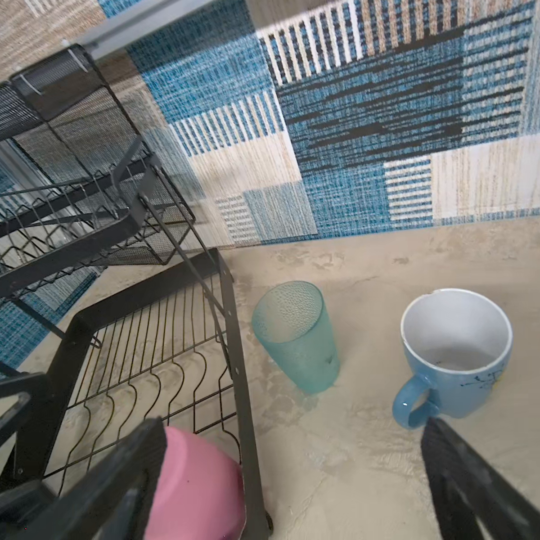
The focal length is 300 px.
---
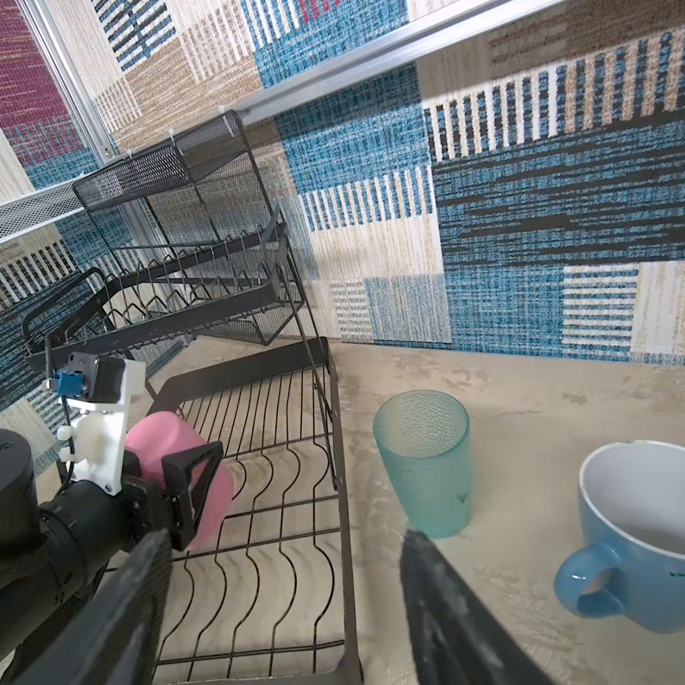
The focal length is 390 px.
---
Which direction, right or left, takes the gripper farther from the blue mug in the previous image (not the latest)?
left

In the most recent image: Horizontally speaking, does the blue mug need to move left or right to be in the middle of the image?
left

